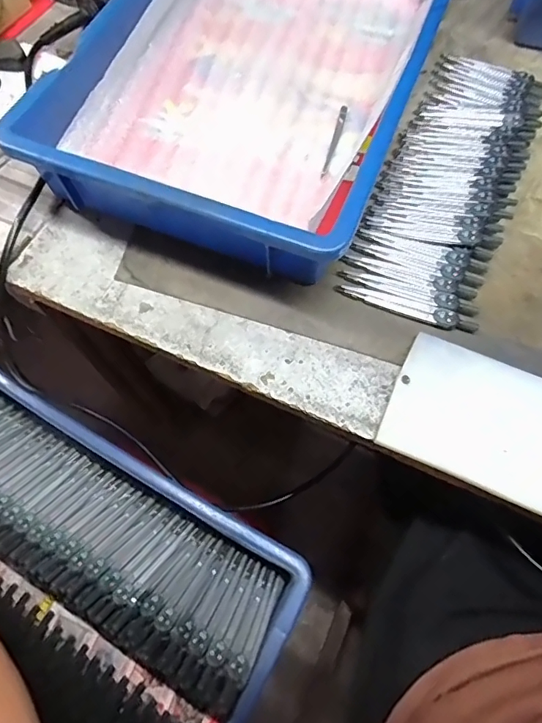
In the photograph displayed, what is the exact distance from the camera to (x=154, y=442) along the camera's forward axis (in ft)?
2.99

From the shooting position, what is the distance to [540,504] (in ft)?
1.06

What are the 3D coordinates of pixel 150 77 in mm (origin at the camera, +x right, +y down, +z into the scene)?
(-121, -285, 461)

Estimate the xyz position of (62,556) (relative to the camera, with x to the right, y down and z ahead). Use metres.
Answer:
(-0.169, 0.156, 0.402)

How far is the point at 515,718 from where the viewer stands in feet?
1.00

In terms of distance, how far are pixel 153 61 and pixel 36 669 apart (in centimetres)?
54.7

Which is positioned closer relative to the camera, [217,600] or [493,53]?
[217,600]

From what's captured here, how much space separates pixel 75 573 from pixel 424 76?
56.6 centimetres

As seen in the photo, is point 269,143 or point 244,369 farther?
point 269,143

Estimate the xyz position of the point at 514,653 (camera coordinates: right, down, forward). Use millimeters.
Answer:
(165, 197, 348)

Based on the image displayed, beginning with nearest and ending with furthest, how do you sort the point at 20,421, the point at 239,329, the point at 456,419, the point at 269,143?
the point at 456,419 → the point at 239,329 → the point at 269,143 → the point at 20,421

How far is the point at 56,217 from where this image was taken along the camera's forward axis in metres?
0.42

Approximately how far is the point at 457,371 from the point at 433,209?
14.6cm

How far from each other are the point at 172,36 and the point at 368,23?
0.22 metres

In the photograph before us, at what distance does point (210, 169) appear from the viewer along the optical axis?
424 millimetres

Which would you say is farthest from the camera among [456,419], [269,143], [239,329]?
[269,143]

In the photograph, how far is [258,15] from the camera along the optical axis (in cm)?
49.9

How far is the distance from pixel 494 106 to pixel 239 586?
49.9 cm

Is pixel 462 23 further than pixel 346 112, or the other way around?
pixel 462 23

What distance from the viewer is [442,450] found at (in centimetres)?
33.9

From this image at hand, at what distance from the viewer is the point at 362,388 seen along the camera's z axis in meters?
0.36

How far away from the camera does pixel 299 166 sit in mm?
427

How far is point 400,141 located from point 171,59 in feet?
0.82
